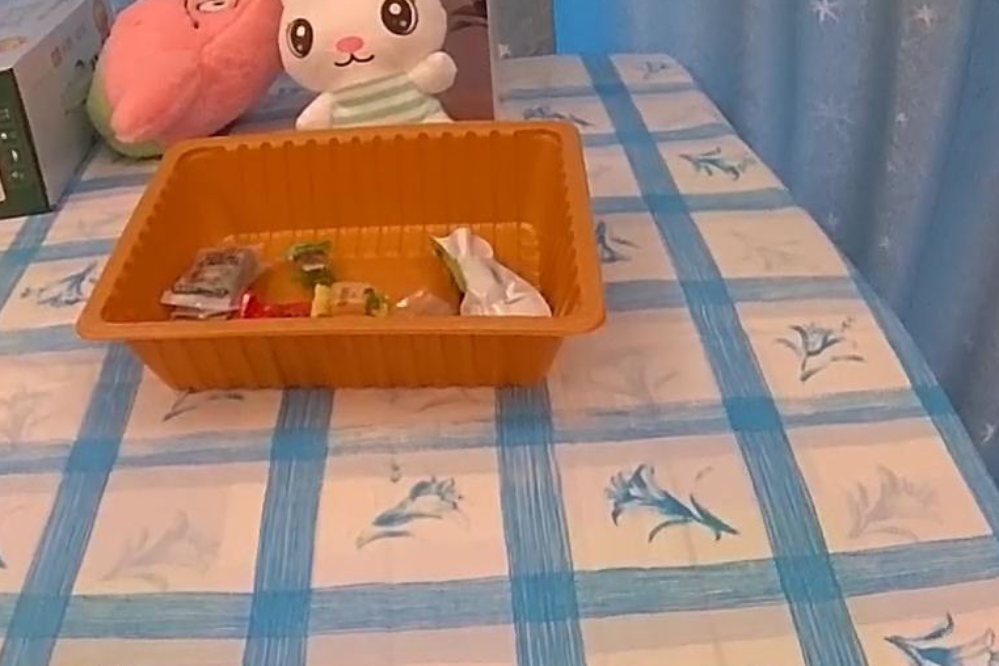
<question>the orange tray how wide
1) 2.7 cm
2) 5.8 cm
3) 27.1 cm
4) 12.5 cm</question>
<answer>3</answer>
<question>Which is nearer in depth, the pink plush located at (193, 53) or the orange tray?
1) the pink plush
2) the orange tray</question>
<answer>2</answer>
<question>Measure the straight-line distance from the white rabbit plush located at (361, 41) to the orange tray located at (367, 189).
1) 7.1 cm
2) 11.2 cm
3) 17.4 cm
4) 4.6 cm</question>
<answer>2</answer>
